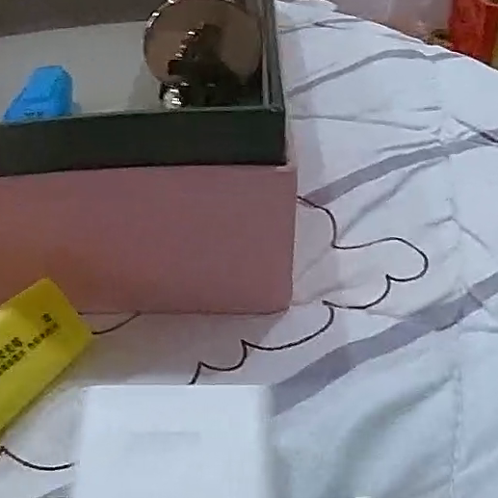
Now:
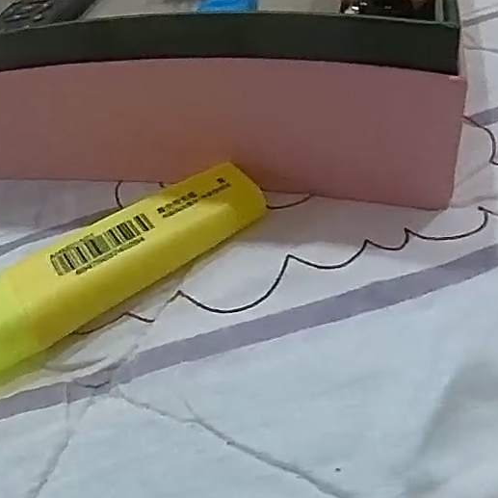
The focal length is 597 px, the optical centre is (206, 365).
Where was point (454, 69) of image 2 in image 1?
[281, 159]
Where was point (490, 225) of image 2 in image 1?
[338, 321]
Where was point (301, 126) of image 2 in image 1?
[115, 242]
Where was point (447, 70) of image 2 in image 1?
[273, 161]
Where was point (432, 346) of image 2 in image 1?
[287, 477]
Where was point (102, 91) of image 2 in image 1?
out of view
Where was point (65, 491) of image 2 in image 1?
out of view
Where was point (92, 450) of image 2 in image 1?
out of view
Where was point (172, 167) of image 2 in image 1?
out of view
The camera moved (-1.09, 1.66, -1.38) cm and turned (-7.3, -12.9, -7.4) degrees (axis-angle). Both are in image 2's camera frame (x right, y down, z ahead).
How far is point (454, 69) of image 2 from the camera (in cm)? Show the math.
Same point in image 1: (281, 159)
Lens distortion: too large to triangulate
Depth by eye ≈ 12.2 cm
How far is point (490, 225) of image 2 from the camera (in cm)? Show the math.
Same point in image 1: (338, 321)
Lens distortion: too large to triangulate
Depth by eye ≈ 15.0 cm
